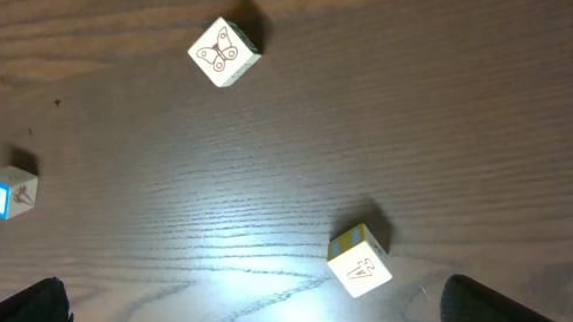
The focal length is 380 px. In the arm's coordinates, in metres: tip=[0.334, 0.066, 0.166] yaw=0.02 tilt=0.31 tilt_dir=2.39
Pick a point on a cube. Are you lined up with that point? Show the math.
Cube: at (224, 53)
Where the gripper would land: (307, 162)
Error right in the image ~ -0.050 m
Error up in the image ~ 0.071 m
Image right, in the arm's axes = (cos(yaw), sin(yaw)) = (cos(0.02), sin(0.02)) = (1.000, 0.020)
Image up, in the arm's axes = (-sin(yaw), cos(yaw)) = (-0.020, 1.000)
Move = error right * image right + error up * image up = -0.050 * (1.000, 0.020) + 0.071 * (-0.020, 1.000) = (-0.051, 0.070) m
Goal = tip + move = (0.334, 0.066) + (-0.051, 0.070) = (0.283, 0.136) m
Distance to move = sqrt((-0.051)**2 + 0.070**2) = 0.087 m
Lined up (within 0.02 m)? 0.087 >= 0.02, so no
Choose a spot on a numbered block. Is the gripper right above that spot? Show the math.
Numbered block: at (7, 185)
Where the gripper would land: (307, 162)
Error right in the image ~ -0.225 m
Error up in the image ~ -0.025 m
Image right, in the arm's axes = (cos(yaw), sin(yaw)) = (cos(0.02), sin(0.02)) = (1.000, 0.020)
Image up, in the arm's axes = (-sin(yaw), cos(yaw)) = (-0.020, 1.000)
Move = error right * image right + error up * image up = -0.225 * (1.000, 0.020) + (-0.025) * (-0.020, 1.000) = (-0.225, -0.030) m
Goal = tip + move = (0.334, 0.066) + (-0.225, -0.030) = (0.109, 0.036) m
Distance to move = sqrt((-0.225)**2 + (-0.030)**2) = 0.227 m
Lined up (within 0.02 m)? 0.227 >= 0.02, so no
